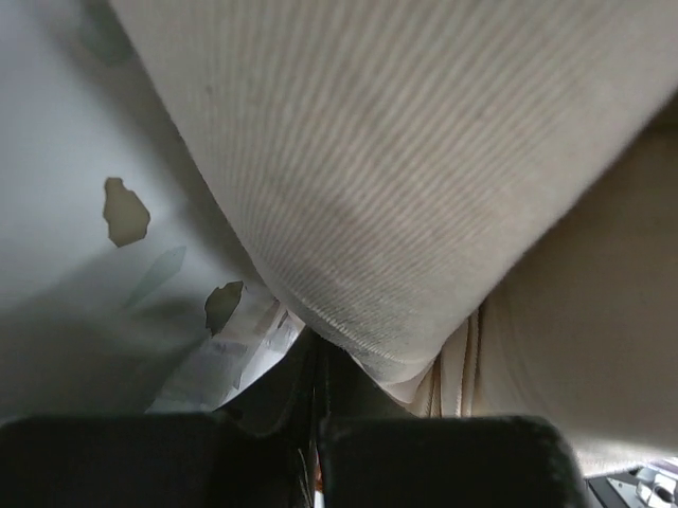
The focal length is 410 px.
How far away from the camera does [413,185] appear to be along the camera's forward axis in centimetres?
6.7

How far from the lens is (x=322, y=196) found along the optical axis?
0.072 meters

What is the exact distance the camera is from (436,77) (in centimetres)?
5.4

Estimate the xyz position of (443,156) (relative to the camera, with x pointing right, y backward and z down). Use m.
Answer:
(0.015, -0.063, -0.015)

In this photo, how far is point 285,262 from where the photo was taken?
9.1 centimetres

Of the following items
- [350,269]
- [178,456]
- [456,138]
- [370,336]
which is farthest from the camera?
[370,336]

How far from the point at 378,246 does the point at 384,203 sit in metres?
0.011

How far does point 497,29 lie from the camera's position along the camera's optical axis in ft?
0.158

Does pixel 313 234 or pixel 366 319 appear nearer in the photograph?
pixel 313 234

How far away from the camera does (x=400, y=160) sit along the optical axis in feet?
0.209

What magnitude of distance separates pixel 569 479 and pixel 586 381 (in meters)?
0.088

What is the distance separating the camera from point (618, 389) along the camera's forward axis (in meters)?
0.099

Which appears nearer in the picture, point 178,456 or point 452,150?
point 178,456

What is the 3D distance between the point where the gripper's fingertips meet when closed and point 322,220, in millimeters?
78

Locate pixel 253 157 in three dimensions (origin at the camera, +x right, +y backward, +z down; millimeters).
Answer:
(-15, -69, -17)

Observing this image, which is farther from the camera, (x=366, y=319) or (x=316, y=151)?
(x=366, y=319)

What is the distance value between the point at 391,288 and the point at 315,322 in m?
0.027

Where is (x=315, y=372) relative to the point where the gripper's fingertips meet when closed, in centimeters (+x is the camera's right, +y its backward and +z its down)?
(0.1, 4.9, 0.3)

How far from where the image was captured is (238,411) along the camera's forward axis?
0.074 meters

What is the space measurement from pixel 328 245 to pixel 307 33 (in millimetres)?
40

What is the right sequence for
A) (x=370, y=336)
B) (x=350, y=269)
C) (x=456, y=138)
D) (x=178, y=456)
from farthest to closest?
(x=370, y=336) → (x=350, y=269) → (x=456, y=138) → (x=178, y=456)

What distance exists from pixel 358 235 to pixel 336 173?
15 mm

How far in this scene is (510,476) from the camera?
3.1 cm

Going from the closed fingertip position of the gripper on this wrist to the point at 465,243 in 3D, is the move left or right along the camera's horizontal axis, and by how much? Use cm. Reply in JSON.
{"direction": "right", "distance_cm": 3.1}

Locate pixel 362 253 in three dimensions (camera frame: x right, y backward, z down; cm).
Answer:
(0.3, -8.1, -0.1)
